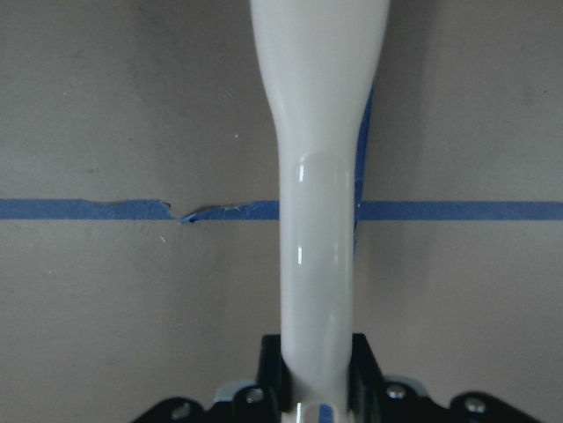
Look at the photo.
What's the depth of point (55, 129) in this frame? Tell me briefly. 17.0 cm, roughly.
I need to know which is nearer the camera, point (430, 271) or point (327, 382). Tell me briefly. Point (327, 382) is in front.
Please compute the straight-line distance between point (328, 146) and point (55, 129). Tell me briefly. approx 12.0 cm
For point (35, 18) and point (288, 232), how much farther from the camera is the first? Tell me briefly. 2.3 cm, approximately.
